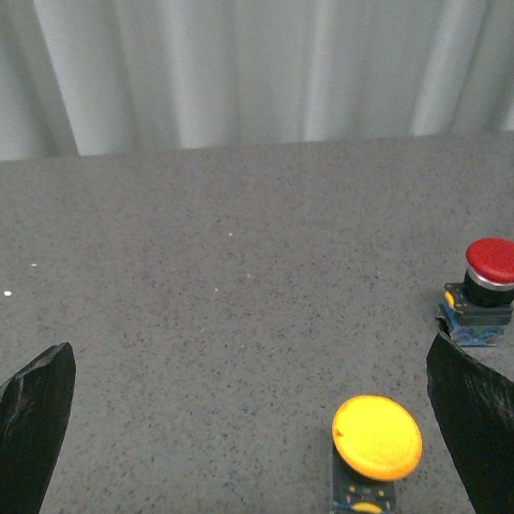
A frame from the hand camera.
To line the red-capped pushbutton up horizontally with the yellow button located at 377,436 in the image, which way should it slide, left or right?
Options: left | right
left
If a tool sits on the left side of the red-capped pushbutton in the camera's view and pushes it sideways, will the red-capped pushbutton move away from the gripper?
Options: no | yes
yes
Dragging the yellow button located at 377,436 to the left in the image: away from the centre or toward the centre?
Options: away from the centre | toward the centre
toward the centre
